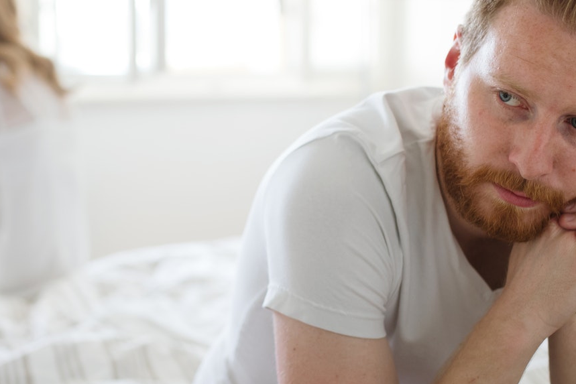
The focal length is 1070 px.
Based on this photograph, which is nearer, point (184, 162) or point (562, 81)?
point (562, 81)

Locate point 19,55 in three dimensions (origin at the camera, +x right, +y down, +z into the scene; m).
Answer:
(-0.62, -0.31, 2.45)

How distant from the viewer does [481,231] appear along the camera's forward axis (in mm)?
1119

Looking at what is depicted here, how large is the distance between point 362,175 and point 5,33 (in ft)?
5.32

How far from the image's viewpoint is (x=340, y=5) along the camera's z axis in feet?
14.4

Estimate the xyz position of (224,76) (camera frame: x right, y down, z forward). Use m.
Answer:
(-0.25, -0.45, 4.15)

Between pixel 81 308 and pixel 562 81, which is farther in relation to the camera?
pixel 81 308

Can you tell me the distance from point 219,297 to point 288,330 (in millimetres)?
1169

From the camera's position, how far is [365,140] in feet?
3.67

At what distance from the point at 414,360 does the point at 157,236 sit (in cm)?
285

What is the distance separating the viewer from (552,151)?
1.06m

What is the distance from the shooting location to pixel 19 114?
2402 millimetres

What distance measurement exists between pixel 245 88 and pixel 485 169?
3076 millimetres

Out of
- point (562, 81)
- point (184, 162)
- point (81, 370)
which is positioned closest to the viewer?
point (562, 81)

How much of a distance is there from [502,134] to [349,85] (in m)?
3.30

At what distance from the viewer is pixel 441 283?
1152 millimetres

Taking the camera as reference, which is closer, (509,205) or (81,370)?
(509,205)

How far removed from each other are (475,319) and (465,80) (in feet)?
0.91

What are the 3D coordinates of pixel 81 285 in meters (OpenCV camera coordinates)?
(-0.45, 0.20, 2.31)

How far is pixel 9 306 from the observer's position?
7.39 feet

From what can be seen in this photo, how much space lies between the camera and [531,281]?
3.54 feet

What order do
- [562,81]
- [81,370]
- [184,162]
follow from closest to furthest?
[562,81] → [81,370] → [184,162]

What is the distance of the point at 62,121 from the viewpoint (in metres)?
2.48
